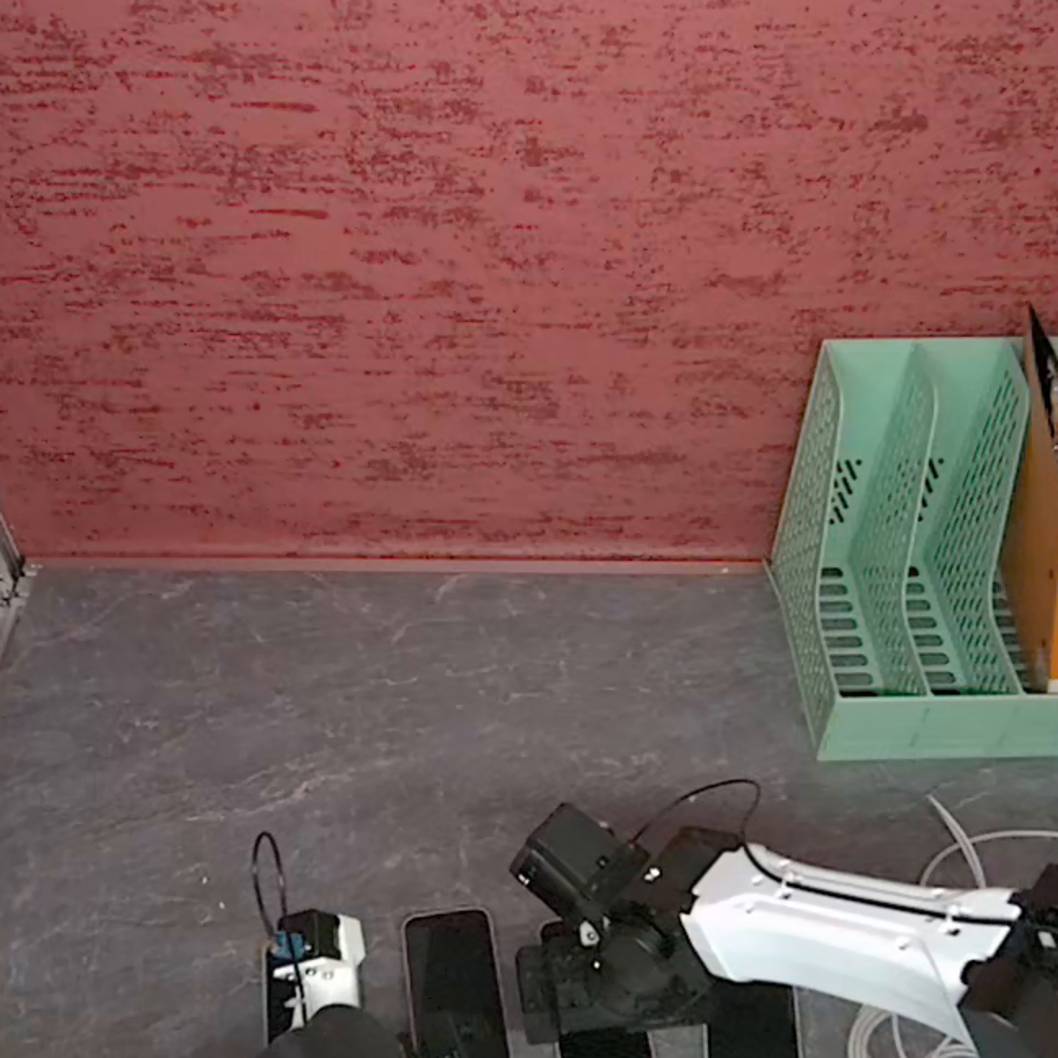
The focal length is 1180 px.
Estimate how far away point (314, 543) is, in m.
1.26
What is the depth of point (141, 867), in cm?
100.6
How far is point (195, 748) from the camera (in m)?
1.09
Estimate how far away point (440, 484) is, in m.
1.20
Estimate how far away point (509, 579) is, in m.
1.23
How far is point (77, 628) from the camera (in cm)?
117.9
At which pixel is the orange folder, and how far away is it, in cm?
(1055, 560), 91.3 cm
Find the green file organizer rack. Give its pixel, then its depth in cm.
(906, 596), 117.5 cm
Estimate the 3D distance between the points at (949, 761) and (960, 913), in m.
0.57
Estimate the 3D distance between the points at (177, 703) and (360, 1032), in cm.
58.7
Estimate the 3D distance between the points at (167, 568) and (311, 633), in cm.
18.9
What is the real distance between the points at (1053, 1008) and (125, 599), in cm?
97.1
